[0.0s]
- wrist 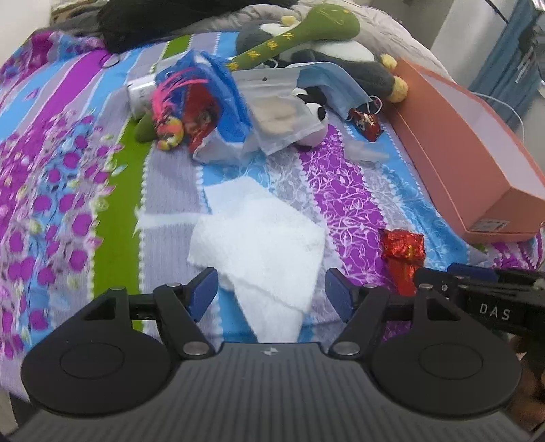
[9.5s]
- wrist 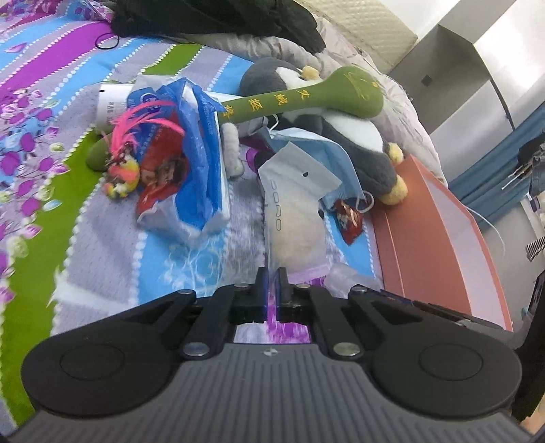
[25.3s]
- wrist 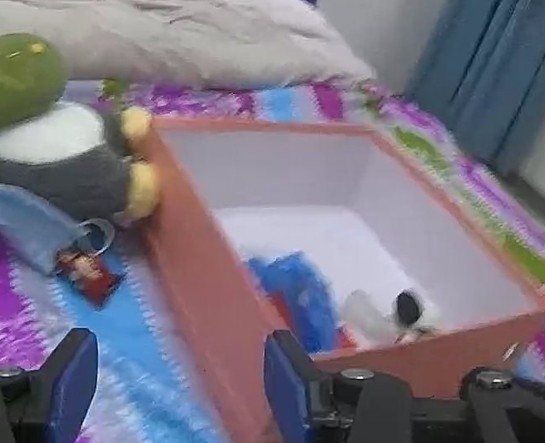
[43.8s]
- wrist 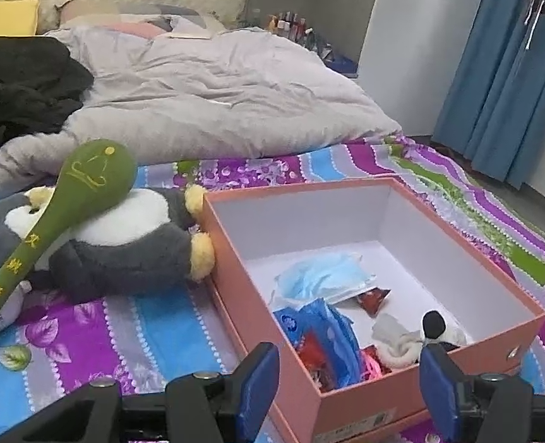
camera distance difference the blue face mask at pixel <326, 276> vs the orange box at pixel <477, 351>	21.1 cm
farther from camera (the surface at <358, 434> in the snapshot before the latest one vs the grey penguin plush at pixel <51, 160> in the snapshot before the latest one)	The grey penguin plush at pixel <51, 160> in the snapshot before the latest one
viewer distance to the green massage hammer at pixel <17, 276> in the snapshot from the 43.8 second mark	48.5 cm
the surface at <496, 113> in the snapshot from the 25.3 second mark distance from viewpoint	248.2 cm
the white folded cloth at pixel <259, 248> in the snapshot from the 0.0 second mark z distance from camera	21.8 cm
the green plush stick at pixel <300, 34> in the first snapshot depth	34.0 cm
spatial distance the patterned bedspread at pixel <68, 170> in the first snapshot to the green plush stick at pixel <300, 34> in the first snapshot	39.0 cm
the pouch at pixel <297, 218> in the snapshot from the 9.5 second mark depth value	17.5 cm
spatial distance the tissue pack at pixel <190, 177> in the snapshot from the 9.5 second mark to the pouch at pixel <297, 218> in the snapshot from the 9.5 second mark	8.9 cm
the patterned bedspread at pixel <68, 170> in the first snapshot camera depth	22.3 cm
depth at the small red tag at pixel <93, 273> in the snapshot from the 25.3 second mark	56.0 cm
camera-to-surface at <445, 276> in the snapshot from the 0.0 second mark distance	15.9 cm
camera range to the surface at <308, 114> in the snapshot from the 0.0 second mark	27.7 cm
